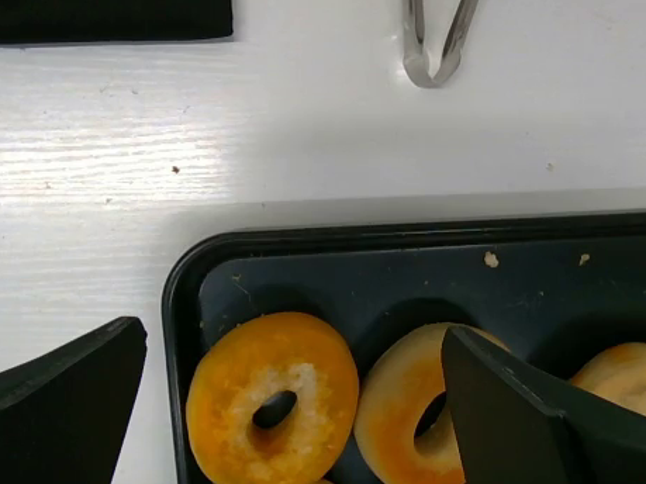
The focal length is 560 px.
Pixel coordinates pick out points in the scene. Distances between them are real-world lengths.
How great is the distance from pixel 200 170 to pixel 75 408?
189 millimetres

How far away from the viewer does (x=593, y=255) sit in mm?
317

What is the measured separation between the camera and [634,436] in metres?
0.07

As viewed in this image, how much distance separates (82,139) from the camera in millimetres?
274

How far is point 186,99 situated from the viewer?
27.8 centimetres

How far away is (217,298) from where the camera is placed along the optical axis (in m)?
0.29

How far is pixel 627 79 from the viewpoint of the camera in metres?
0.31

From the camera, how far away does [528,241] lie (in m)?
0.31

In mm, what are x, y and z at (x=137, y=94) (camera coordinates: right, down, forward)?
(-92, -73, 275)

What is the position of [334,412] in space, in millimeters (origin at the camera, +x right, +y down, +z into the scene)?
(6, 86, 273)

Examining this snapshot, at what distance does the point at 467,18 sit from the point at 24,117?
0.23 meters

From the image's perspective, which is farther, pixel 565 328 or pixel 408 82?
pixel 565 328

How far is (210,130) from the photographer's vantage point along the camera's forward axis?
0.28 metres

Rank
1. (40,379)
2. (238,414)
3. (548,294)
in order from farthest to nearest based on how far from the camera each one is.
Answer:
(548,294), (238,414), (40,379)

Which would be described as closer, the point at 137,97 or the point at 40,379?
the point at 40,379

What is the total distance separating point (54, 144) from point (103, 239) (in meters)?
0.05

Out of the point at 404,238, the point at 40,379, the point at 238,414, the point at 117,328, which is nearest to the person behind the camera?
the point at 40,379

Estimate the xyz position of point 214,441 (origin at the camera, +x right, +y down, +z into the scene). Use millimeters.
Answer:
(-53, 97, 263)

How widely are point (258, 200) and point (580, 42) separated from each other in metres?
0.19

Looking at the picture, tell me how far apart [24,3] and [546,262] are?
295mm

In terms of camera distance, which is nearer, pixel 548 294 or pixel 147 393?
pixel 147 393

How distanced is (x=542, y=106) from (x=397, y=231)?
4.20 inches

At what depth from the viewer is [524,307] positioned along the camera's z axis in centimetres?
31.5
